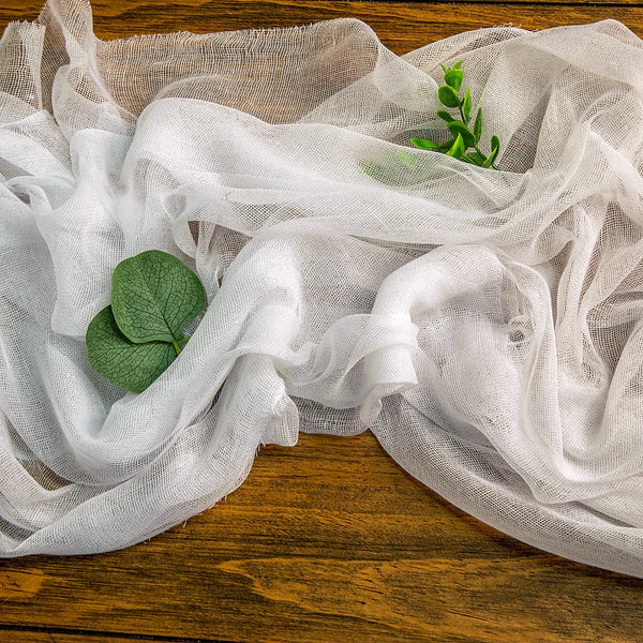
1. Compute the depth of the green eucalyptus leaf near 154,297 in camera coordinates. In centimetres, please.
Approximately 84.2 cm.
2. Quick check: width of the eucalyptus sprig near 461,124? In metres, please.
Approximately 0.055 m.
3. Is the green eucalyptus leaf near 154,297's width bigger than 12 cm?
No.
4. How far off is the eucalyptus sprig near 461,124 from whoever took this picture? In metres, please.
Approximately 0.875 m.
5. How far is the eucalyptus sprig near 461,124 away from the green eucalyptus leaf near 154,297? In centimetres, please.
Approximately 25.9 cm.
